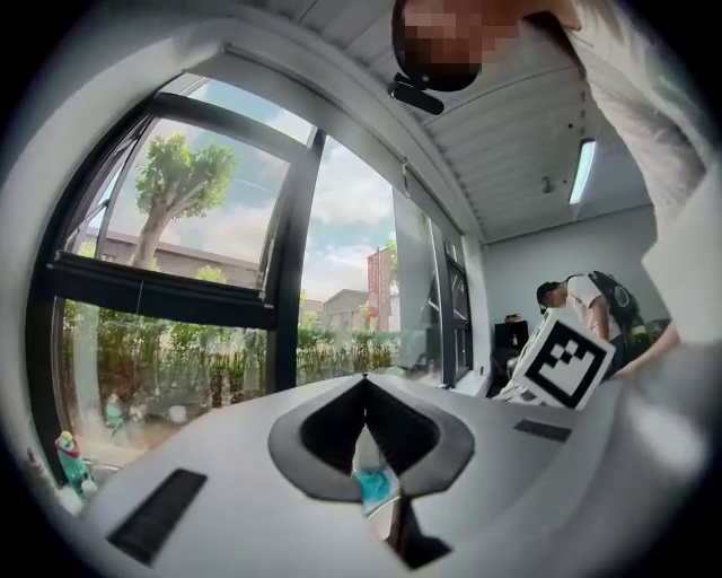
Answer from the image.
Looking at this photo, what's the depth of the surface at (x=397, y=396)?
7.6 centimeters.
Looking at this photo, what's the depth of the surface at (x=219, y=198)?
51.9 centimeters.
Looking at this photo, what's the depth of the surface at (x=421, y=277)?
157.8 centimeters.
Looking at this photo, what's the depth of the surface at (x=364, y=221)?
102.6 centimeters.
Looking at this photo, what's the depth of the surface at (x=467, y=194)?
206.2 centimeters.
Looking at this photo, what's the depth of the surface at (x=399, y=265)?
129.4 centimeters.
